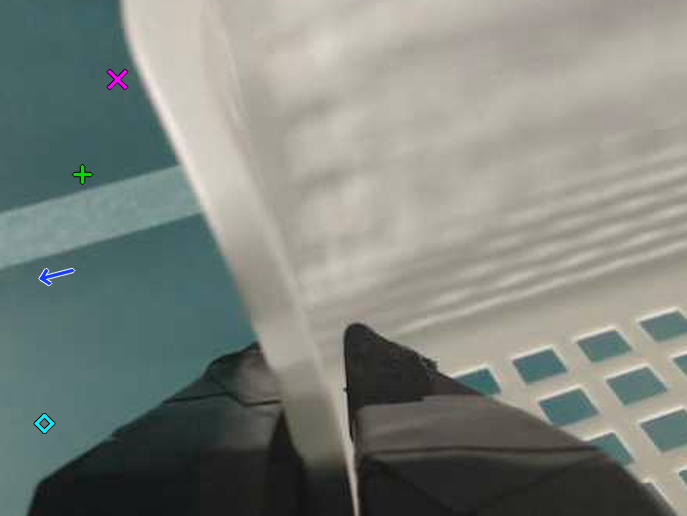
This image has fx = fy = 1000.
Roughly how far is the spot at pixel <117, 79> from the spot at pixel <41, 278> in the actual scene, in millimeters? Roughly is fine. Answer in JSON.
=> {"answer_mm": 48}
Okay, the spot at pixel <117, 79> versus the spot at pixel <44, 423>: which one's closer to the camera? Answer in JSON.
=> {"answer": "spot at pixel <117, 79>"}
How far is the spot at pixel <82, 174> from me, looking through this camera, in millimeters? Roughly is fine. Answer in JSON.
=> {"answer_mm": 216}
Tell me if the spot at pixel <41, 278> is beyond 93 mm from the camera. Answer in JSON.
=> {"answer": true}
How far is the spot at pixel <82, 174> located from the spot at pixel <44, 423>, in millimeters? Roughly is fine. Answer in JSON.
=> {"answer_mm": 65}
